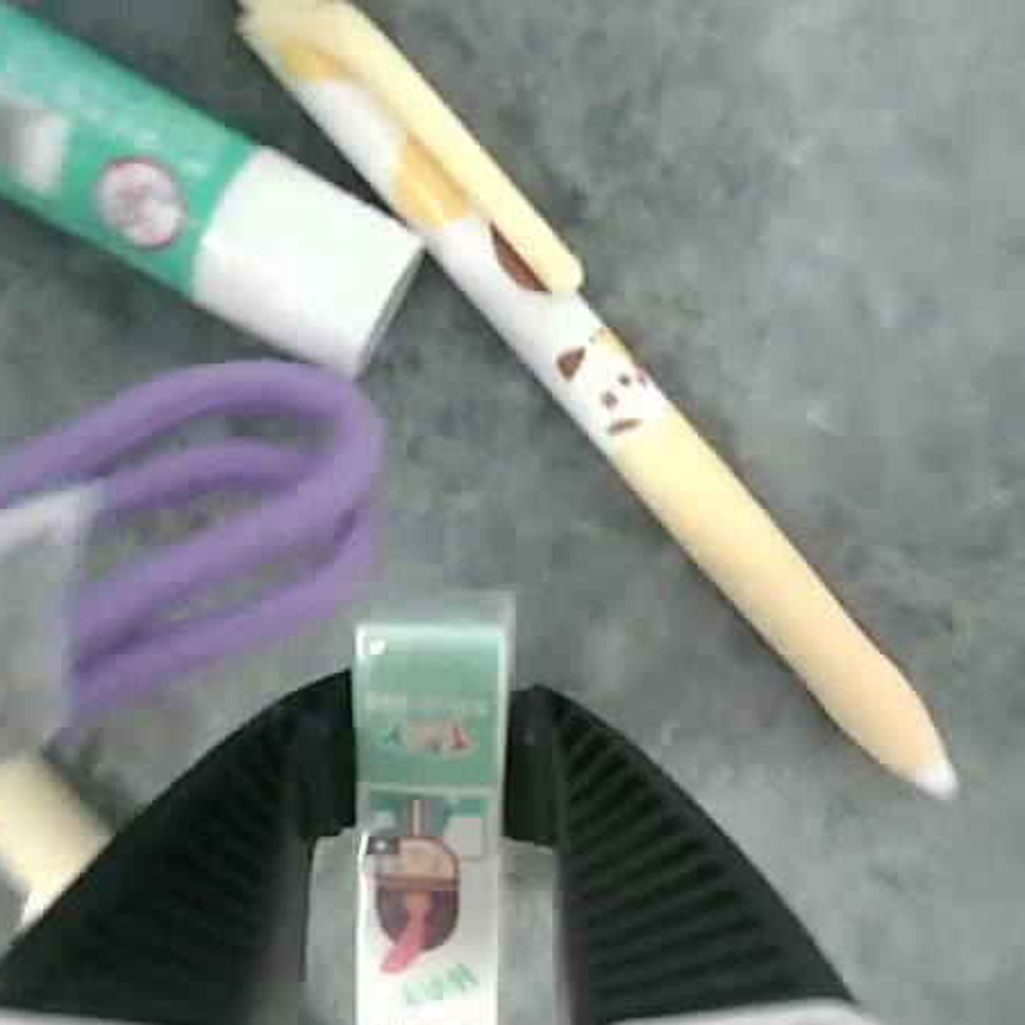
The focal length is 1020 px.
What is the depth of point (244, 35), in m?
0.128
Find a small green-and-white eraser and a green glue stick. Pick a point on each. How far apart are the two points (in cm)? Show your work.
Small green-and-white eraser: pixel (428, 864), depth: about 12.5 cm
Green glue stick: pixel (96, 167), depth: about 11.3 cm
Gap in the image plane: about 8.8 cm
Depth gap = 12.5 - 11.3 = 1.2 cm
Distance = sqrt(gap in the image plane^2 + depth gap^2) = sqrt(8.8^2 + 1.2^2) = 8.9 cm
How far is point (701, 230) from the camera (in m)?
0.133
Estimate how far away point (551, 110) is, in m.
0.130
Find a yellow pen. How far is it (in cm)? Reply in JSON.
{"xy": [662, 455], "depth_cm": 13.1}
